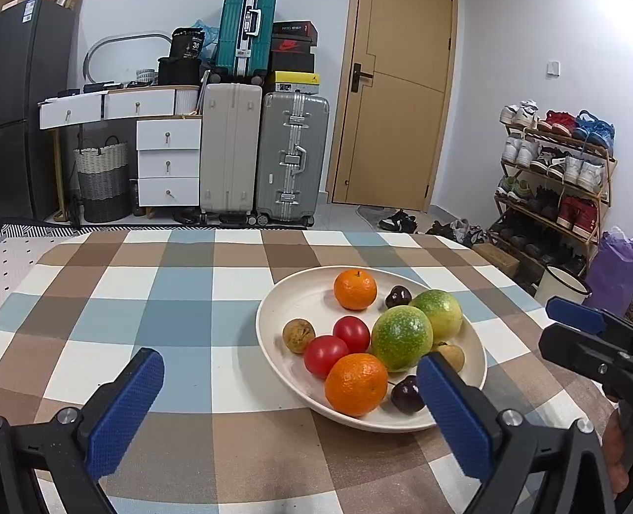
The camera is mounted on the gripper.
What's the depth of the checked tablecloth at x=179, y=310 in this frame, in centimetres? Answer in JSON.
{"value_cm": 29.1}
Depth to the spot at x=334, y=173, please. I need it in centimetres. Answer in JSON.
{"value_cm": 244.7}
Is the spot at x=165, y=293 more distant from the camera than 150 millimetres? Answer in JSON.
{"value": true}
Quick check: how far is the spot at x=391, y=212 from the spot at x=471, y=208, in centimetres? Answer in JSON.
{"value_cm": 71.4}
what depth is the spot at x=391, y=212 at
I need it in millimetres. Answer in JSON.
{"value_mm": 2575}
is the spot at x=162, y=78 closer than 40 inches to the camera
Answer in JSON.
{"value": false}
